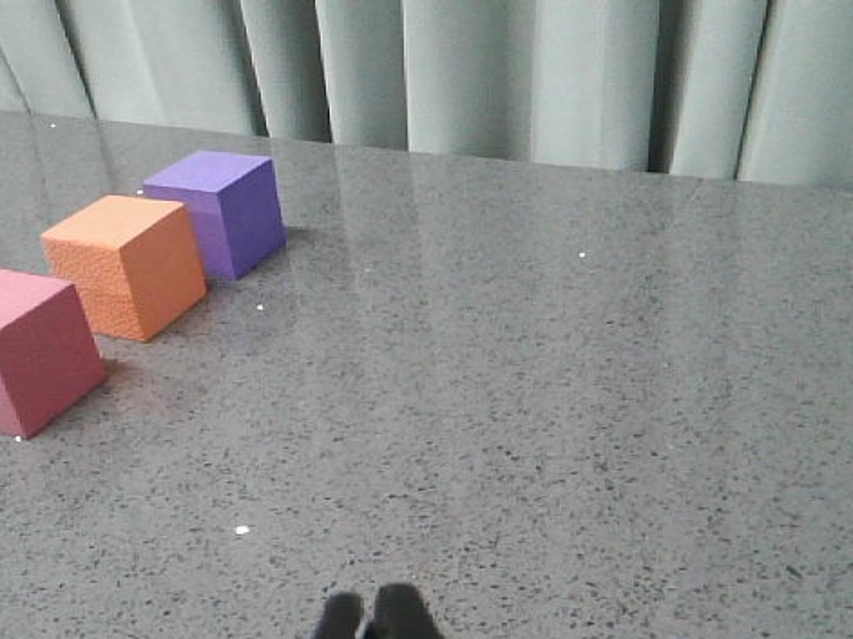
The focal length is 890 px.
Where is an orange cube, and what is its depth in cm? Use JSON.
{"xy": [127, 248], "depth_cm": 48.6}
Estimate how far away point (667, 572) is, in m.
0.330
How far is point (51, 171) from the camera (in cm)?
77.8
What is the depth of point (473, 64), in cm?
68.6
